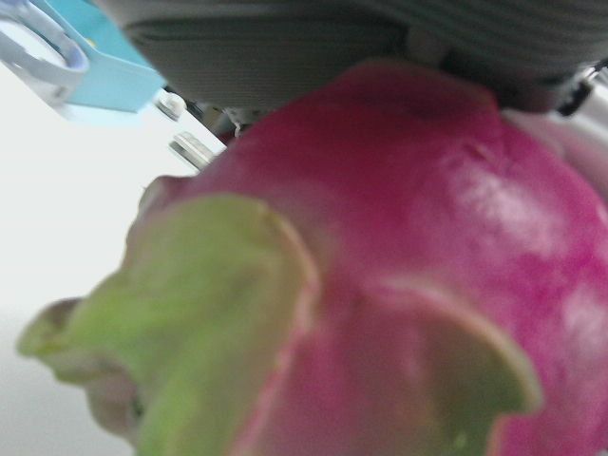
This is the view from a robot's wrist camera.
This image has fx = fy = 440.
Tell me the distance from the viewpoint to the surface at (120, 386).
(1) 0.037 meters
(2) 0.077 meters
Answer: 2
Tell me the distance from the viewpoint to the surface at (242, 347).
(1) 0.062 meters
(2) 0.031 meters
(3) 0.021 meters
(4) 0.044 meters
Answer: 1
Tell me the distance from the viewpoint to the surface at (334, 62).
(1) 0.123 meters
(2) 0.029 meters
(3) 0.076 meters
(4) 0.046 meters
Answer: 3
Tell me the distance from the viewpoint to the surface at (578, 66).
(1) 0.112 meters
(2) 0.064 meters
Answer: 2
